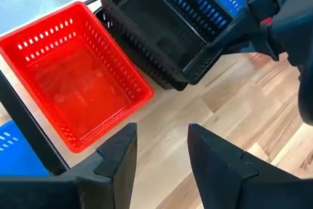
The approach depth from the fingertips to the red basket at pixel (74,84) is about 19.7 centimetres.
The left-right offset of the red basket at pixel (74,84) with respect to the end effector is 11.2 centimetres to the left.
